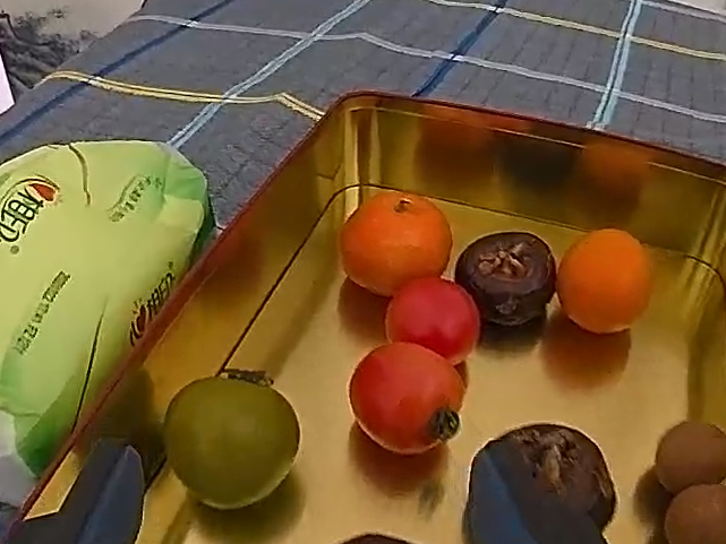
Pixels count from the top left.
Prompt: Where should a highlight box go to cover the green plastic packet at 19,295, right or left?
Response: left

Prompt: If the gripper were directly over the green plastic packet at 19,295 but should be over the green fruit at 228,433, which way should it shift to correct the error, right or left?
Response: right

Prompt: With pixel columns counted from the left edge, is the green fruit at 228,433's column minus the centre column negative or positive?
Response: negative

